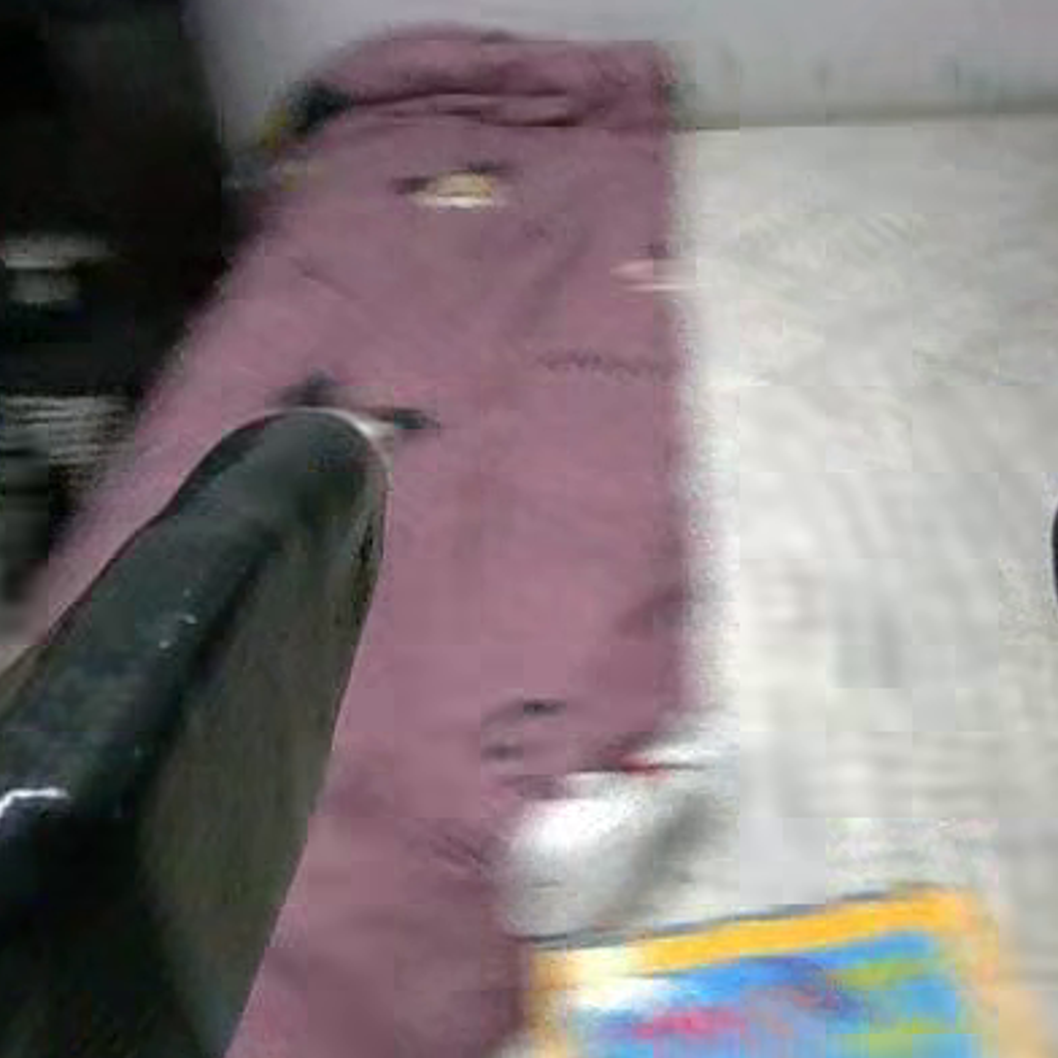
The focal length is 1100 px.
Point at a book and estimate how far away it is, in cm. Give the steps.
Pixel: (873, 983)
Opposite edges: (535, 982), (1010, 982)
Size in pixels = 1010 - 535 = 475 px
True size ≈ 19.7 cm
Depth = focal length * true size / size in pixels = 1100 * 19.7 / 475 = 45.6 cm
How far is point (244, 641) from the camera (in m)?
0.07
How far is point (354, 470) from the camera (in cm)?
9.6
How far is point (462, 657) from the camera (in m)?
0.60
